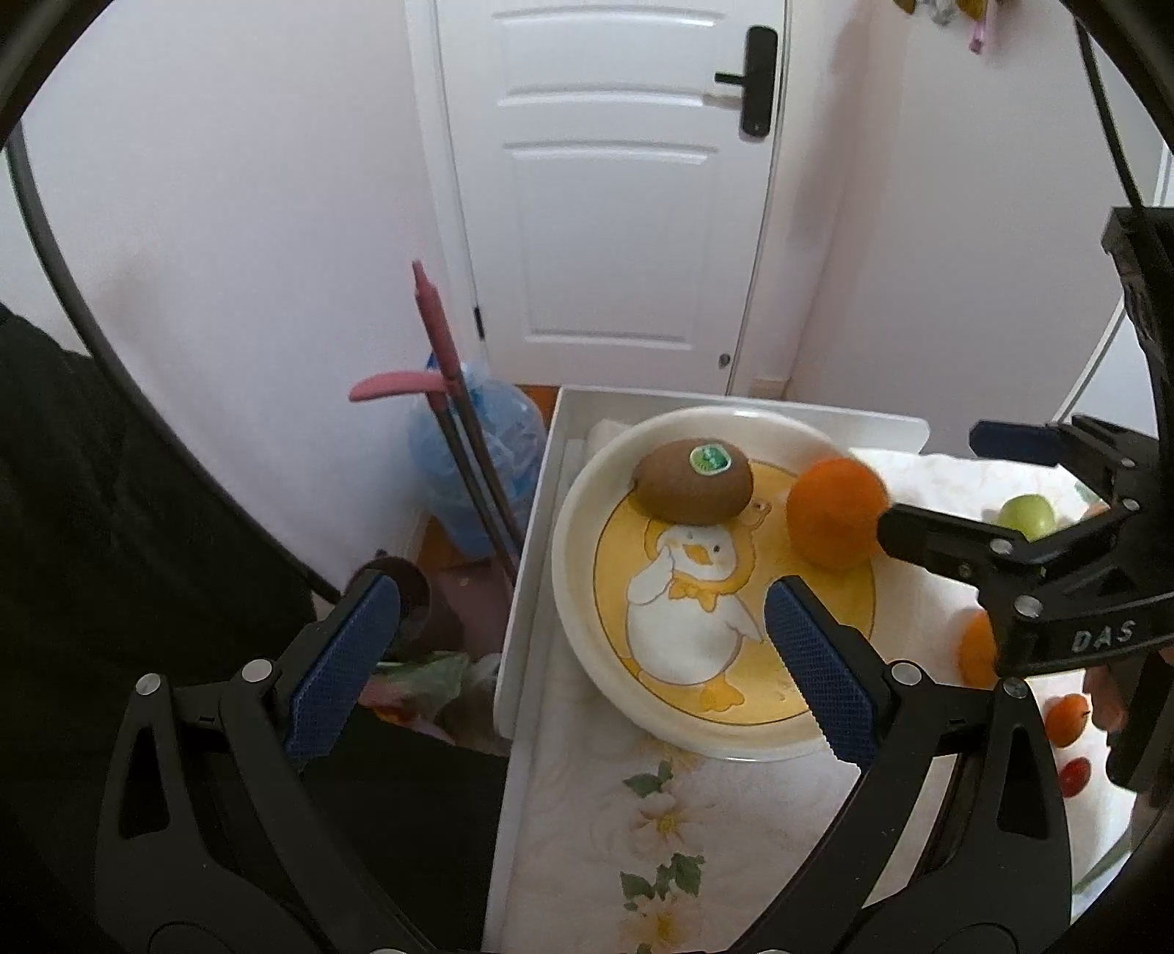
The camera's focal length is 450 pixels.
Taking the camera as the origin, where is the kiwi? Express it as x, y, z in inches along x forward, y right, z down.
(8.6, 2.2, 0.6)
